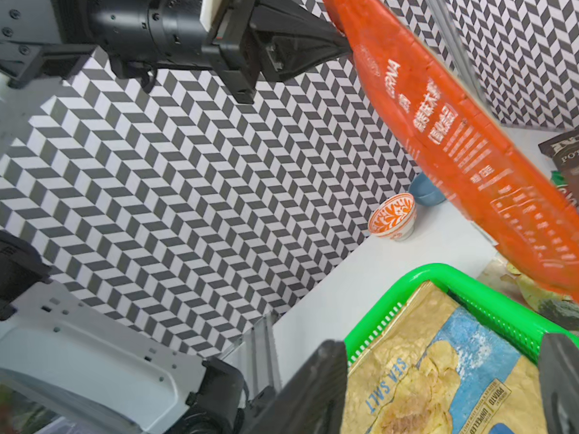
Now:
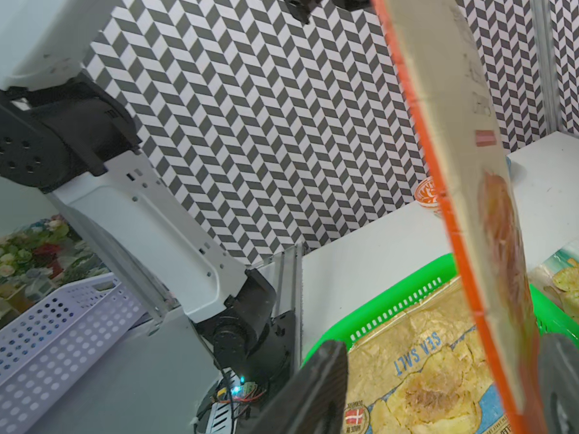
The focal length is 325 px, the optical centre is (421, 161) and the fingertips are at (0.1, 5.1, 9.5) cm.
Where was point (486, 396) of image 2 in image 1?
[455, 401]
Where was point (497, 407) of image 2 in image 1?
[464, 408]
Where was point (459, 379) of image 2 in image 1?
[429, 394]
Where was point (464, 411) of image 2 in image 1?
[436, 424]
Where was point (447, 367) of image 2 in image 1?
[416, 387]
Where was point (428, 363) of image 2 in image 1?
[398, 390]
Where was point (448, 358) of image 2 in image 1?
[415, 379]
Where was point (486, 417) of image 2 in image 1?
[456, 422]
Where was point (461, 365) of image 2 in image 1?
[428, 380]
